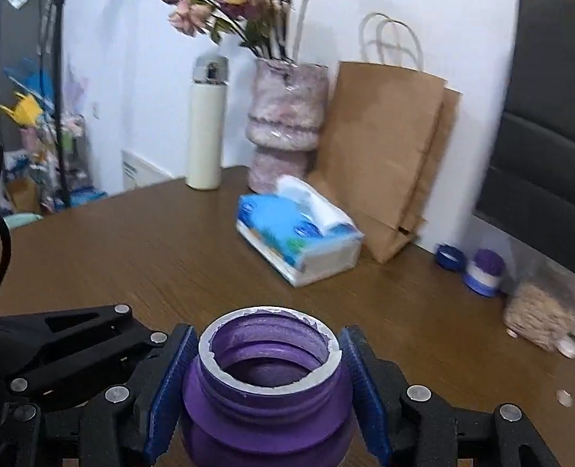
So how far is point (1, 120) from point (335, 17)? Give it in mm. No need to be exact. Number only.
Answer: 2567
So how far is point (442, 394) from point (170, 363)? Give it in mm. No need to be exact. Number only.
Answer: 275
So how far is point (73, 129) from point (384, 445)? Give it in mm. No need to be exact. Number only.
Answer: 1911
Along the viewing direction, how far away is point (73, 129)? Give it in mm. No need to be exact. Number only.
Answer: 1444
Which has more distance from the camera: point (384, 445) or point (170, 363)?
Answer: point (170, 363)
